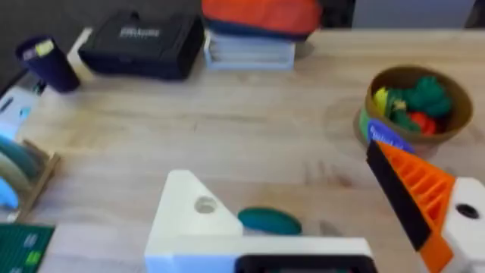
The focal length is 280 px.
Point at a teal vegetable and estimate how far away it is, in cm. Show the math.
Pixel: (269, 221)
Edges: (237, 215), (301, 226)
Size in pixels = sqrt((301 - 237)^2 + (226 - 215)^2) = 65 px
True size: about 9.0 cm
Depth = focal length * true size / size in pixels = 280 * 9.0 / 65 = 38.8 cm
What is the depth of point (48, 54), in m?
0.515
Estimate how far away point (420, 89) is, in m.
0.414
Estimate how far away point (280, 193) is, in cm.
43.1
